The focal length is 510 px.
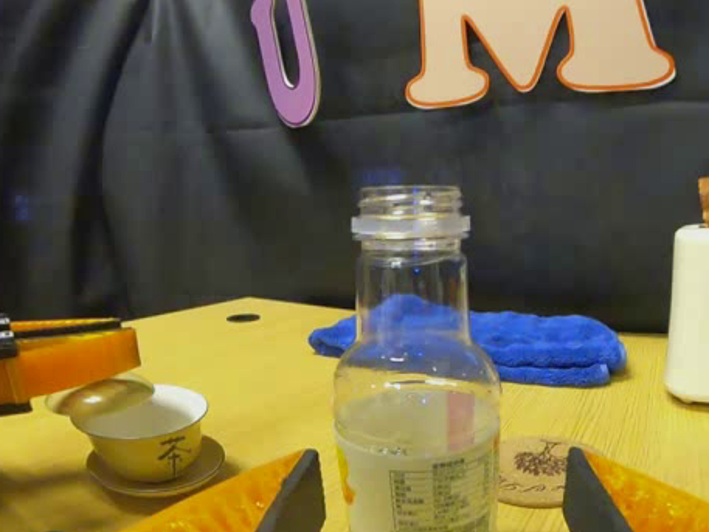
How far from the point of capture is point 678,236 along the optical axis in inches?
13.05

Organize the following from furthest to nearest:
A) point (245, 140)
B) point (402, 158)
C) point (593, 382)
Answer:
point (245, 140) → point (402, 158) → point (593, 382)

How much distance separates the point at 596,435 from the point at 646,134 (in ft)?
1.362

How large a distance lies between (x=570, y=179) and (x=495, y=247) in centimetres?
15.0

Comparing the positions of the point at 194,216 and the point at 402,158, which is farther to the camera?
the point at 194,216

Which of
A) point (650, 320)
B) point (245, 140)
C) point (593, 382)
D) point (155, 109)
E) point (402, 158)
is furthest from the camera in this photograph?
point (155, 109)

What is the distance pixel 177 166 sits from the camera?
111.2 cm

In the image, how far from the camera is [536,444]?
30.3 centimetres

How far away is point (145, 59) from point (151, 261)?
575mm

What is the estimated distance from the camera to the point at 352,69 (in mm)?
760

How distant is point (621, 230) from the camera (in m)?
0.546

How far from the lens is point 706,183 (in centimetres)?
36.2

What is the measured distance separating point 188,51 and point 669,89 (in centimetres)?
101.8

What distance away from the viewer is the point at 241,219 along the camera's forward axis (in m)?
0.994

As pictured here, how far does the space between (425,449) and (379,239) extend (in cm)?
7.3

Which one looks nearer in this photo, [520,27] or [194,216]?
[520,27]

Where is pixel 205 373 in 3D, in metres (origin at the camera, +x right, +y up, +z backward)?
(-0.173, -0.137, -0.538)

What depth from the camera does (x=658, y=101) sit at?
0.482m

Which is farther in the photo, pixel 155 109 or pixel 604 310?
pixel 155 109

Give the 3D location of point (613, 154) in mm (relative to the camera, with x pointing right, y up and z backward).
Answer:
(313, 156, -534)

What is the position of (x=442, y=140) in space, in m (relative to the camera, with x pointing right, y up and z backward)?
(0.123, 0.204, -0.683)

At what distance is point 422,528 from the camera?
142mm

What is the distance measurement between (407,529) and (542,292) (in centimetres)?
54.4
